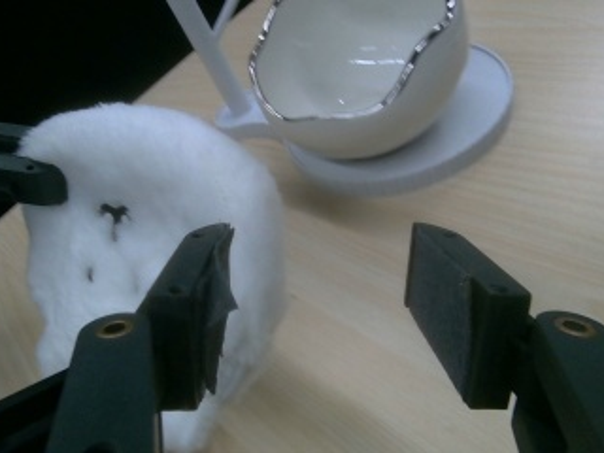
Give me the depth of point x=440, y=255. -> Approximately 8.6cm.
Depth reading at point x=34, y=357? -> Approximately 28.8cm.
Can you tell if point x=104, y=336 is closer to the camera than point x=87, y=229? Write 1 for yes and 0 for no. -> 1
Say how far point x=87, y=229 is from point x=34, y=357. -> Approximately 17.8cm.
Depth estimate for point x=121, y=185, please. -> Approximately 16.4cm.
If I'm looking through this camera, how far away is point x=53, y=206? -> Approximately 17.6cm.
How far does the camera sit from point x=63, y=185? -> Approximately 17.1cm.
Can you estimate how far point x=104, y=336 is from point x=121, y=185? -> Approximately 11.6cm.
